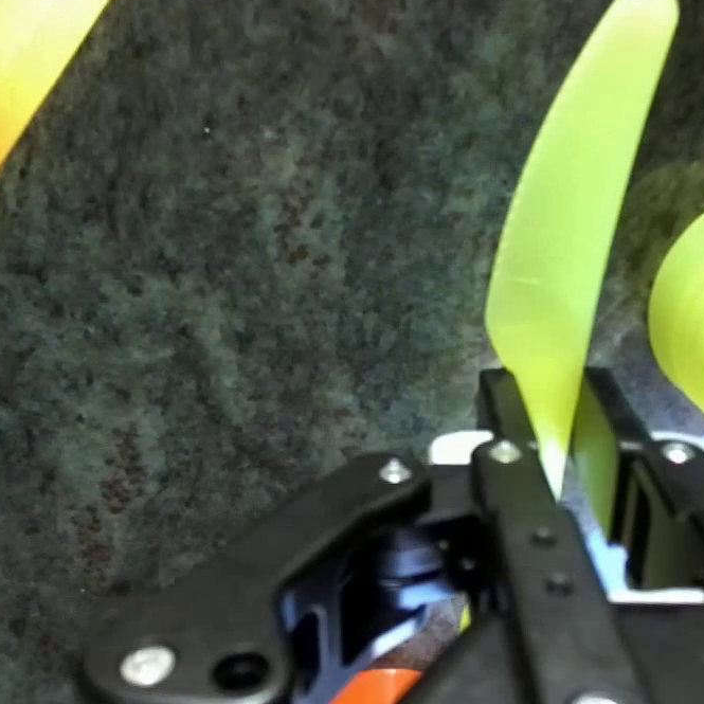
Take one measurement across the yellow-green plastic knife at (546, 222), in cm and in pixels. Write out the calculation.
Real size ≈ 2.1 cm
Endpoints: (507, 213), (612, 239)
Size in pixels = √((612 - 507)² + (239 - 213)²) = 108 px
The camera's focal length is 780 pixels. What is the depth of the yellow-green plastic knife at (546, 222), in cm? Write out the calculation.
Depth = focal length · real size / size in pixels = 780 · 2.1 / 108 = 15.2 cm
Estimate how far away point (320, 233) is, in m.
0.224
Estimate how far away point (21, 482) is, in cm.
25.6
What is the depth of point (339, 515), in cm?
11.0
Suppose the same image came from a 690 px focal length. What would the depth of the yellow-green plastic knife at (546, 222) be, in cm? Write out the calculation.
Depth = focal length · real size / size in pixels = 690 · 2.1 / 108 = 13.4 cm
